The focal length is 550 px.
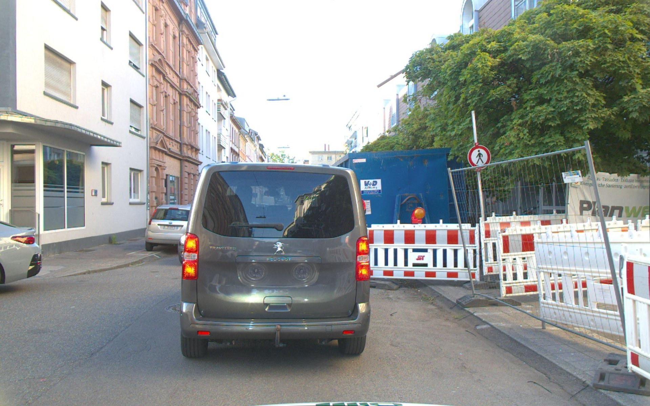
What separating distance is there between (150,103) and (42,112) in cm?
1110

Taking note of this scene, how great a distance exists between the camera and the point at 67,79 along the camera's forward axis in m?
17.1

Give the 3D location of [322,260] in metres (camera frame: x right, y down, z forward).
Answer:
(-0.07, 0.52, 4.98)

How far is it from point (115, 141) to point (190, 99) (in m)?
14.0

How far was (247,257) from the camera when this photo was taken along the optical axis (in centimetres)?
491

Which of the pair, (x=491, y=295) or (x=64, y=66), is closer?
(x=491, y=295)

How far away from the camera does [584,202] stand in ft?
31.8

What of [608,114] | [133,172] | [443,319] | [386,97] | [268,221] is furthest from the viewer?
[386,97]

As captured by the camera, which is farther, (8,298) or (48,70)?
(48,70)

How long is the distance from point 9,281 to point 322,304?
6.66 m

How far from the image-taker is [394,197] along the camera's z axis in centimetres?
1170

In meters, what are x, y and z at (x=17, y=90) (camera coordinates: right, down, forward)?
(-7.82, -2.61, 13.66)

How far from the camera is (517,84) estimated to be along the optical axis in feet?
39.7

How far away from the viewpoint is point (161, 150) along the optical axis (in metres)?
27.2

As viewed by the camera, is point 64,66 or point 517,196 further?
point 517,196

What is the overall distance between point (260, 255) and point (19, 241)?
6309 millimetres

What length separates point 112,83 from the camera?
2078 centimetres

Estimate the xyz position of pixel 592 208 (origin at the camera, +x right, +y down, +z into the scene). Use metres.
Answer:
(4.71, 0.15, 9.81)

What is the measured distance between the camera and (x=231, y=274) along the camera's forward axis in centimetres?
493

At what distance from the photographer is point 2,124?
43.7 ft

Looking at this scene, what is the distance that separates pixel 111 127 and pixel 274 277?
17.8 m

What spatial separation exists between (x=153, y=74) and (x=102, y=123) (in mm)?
7261

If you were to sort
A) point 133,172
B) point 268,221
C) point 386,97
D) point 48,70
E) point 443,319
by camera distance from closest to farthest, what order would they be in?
point 268,221
point 443,319
point 48,70
point 133,172
point 386,97
